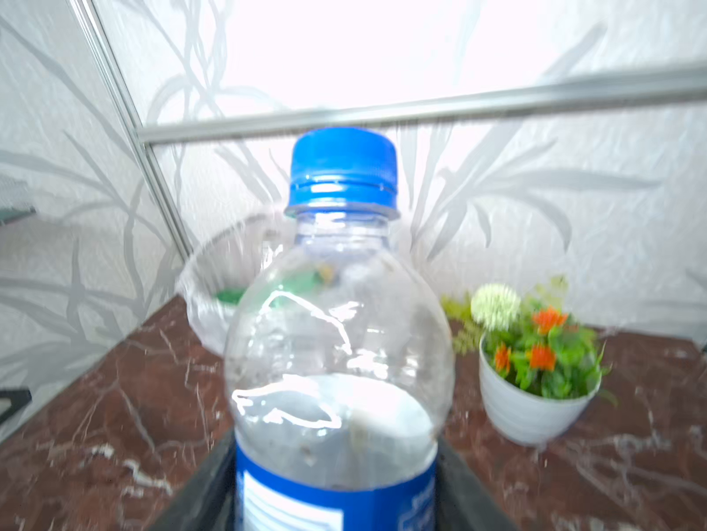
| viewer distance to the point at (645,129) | 458 mm |
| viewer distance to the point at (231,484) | 74 mm |
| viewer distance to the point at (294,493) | 64 mm |
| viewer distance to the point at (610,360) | 531 mm |
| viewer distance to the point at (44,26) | 557 mm |
